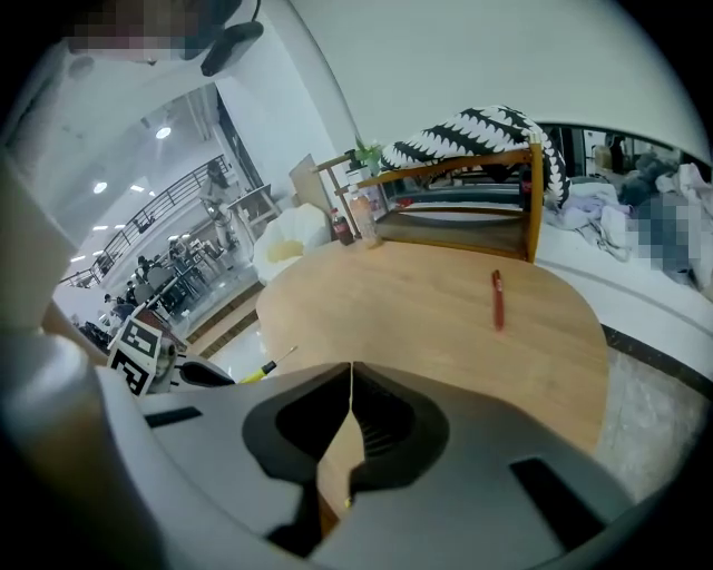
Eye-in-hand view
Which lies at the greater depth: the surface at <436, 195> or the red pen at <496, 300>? The surface at <436, 195> is farther.
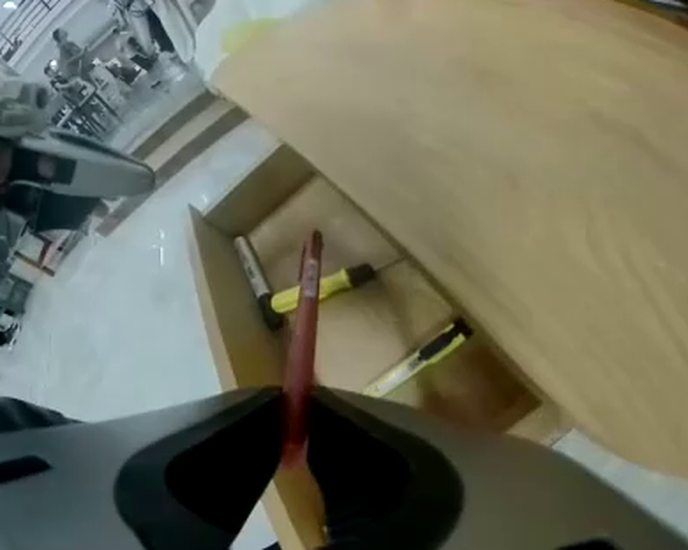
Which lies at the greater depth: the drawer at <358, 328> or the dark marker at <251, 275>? The dark marker is farther.
